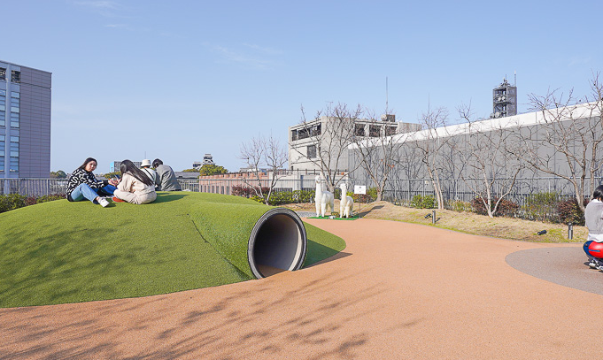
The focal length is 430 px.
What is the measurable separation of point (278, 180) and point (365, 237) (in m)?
13.2

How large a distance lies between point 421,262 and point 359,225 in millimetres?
7413

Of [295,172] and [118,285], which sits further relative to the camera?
[295,172]

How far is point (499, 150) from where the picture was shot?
1983 cm

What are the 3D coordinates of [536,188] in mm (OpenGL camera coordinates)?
(10187, -378, -18204)

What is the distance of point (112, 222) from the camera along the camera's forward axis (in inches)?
336

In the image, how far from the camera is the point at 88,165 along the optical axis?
31.5 feet

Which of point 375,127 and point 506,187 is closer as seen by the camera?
point 506,187

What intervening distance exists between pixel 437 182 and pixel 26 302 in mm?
18444

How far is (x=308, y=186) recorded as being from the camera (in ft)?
106

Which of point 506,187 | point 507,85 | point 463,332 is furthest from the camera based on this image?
point 507,85

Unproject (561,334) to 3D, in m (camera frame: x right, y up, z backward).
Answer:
(2.91, -1.72, -4.79)

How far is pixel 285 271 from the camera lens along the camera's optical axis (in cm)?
834

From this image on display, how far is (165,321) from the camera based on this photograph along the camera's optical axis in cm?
548

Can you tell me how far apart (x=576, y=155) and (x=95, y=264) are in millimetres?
17470

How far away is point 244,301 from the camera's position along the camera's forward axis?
20.9 ft

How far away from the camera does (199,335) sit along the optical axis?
4964 mm

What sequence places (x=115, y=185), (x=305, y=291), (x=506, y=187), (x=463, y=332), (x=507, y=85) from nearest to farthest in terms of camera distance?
(x=463, y=332) → (x=305, y=291) → (x=115, y=185) → (x=506, y=187) → (x=507, y=85)

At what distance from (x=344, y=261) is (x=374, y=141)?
21286mm

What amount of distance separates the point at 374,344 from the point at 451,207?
1816 cm

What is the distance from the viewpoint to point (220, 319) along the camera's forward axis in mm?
5526

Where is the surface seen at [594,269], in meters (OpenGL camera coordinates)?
(5.70, -1.73, -8.23)

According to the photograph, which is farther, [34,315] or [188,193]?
[188,193]
